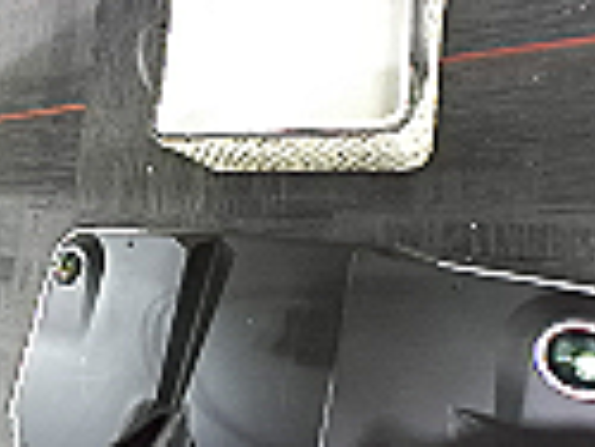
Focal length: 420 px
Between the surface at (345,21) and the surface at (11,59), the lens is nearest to the surface at (345,21).
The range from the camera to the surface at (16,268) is 37.7 in.
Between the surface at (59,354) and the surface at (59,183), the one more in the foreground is the surface at (59,354).
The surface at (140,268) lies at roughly 19.0 in from the camera.
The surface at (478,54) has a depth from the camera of 25.2 in.
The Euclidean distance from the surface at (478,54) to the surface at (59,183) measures 35.1 in.
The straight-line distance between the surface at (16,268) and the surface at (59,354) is 24.1 in.
